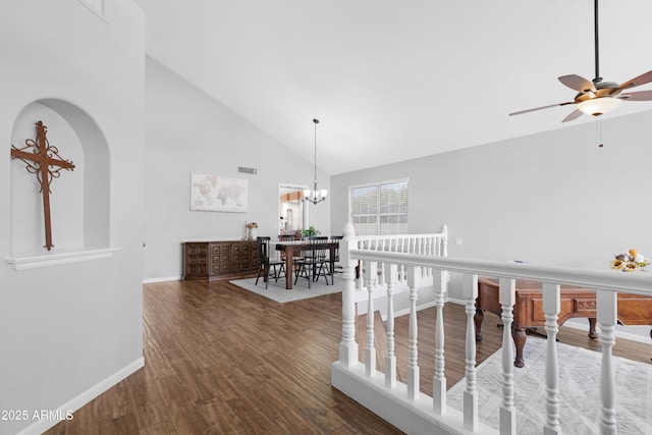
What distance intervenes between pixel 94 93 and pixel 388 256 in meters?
2.30

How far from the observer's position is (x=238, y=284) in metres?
5.48

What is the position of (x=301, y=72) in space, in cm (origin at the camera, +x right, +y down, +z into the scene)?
(-40, -234, 454)

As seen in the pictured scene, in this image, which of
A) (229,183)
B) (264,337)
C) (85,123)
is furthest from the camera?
(229,183)

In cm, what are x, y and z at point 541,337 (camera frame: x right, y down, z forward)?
(250, 140, 327)

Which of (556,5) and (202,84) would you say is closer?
(556,5)

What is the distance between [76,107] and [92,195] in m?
0.61

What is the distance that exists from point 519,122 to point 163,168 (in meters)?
6.36

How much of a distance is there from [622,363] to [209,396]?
369 centimetres

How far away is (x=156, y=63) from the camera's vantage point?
5695mm

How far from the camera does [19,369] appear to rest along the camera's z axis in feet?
4.92

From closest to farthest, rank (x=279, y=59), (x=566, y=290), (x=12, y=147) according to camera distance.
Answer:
(x=12, y=147), (x=566, y=290), (x=279, y=59)

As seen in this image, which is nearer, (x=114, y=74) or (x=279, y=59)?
(x=114, y=74)

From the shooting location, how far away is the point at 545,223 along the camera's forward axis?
3.99 metres

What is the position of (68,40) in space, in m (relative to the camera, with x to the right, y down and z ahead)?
(-1.64, -1.13, 1.79)

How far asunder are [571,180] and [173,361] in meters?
5.11

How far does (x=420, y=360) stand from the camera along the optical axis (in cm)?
260

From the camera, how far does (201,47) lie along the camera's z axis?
4895 mm

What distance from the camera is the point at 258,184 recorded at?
707 cm

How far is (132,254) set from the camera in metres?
2.30

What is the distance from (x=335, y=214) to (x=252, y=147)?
2864 millimetres

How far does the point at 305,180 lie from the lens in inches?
310

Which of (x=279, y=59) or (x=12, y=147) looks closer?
(x=12, y=147)
